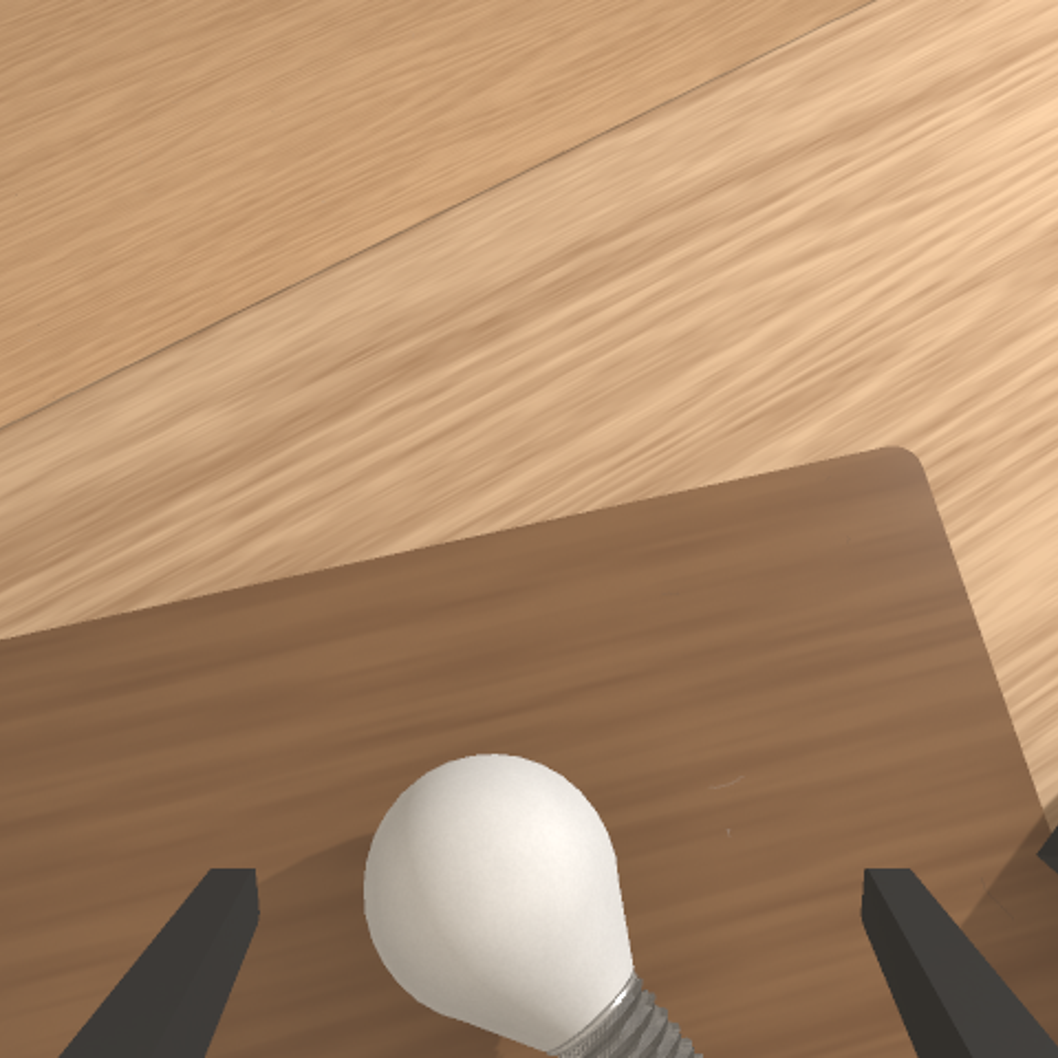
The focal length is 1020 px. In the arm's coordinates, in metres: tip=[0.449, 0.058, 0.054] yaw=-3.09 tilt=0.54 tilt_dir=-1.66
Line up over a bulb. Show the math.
Bulb: at (512, 911)
Where the gripper would land: (540, 872)
Gap right in the image ≈ -0.005 m
Gap up in the image ≈ -0.007 m
Image right, in the arm's axes = (cos(yaw), sin(yaw)) = (cos(-3.09), sin(-3.09)) = (-0.999, -0.052)
Image up, in the arm's axes = (-sin(yaw), cos(yaw)) = (0.052, -0.999)
Move = gap right × image right + gap up × image up = -0.005 × (-0.999, -0.052) + (-0.007) × (0.052, -0.999) = (0.005, 0.007) m
Target = tip + move = (0.449, 0.058) + (0.005, 0.007) = (0.454, 0.065) m
Distance to move = √(0.005² + 0.007²) = 0.009 m
Lined up before the move (within 0.02 m)? 0.009 < 0.02, so yes
